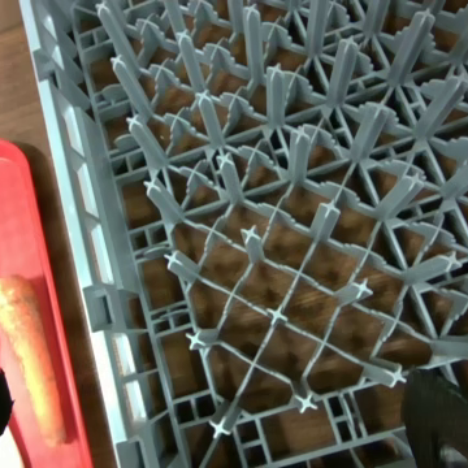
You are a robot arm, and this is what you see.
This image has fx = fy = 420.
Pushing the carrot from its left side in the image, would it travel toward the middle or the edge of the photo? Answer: the middle
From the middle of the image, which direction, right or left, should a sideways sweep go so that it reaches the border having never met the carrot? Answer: right
